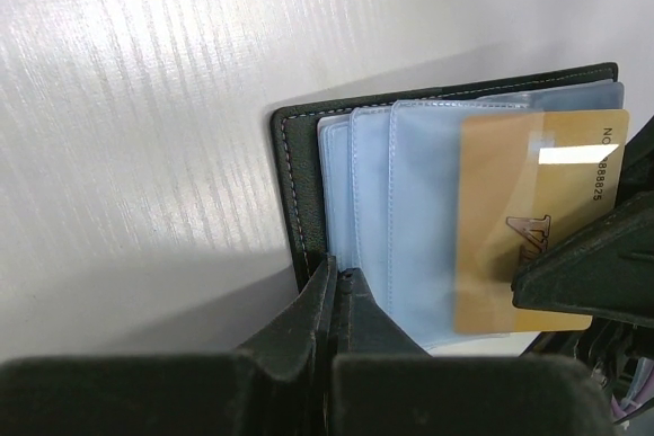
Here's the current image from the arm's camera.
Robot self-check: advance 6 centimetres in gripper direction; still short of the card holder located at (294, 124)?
no
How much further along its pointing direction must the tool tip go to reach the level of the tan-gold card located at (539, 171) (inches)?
about 0.8 inches
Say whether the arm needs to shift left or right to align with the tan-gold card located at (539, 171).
right
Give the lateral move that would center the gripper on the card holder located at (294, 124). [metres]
left 0.014 metres
